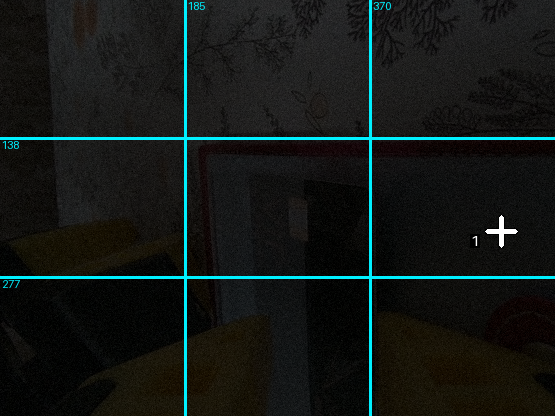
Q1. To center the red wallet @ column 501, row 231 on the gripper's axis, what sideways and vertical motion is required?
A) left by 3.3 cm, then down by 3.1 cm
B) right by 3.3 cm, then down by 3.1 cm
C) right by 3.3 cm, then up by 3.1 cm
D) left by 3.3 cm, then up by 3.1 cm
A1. C) right by 3.3 cm, then up by 3.1 cm

